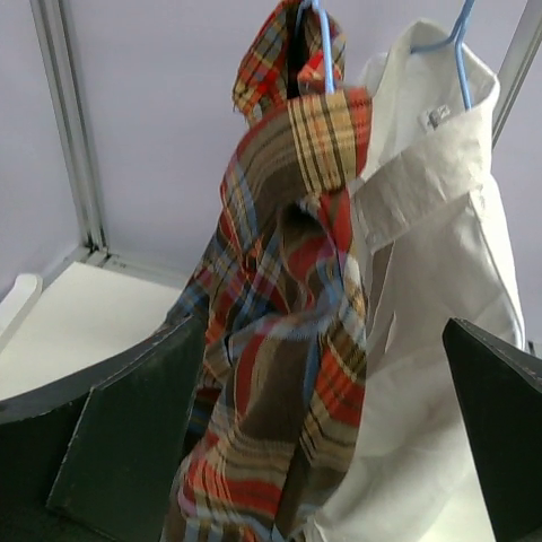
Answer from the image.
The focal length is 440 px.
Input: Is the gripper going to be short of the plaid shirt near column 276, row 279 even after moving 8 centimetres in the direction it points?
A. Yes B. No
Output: B
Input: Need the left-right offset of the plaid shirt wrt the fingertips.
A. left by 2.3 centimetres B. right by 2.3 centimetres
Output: A
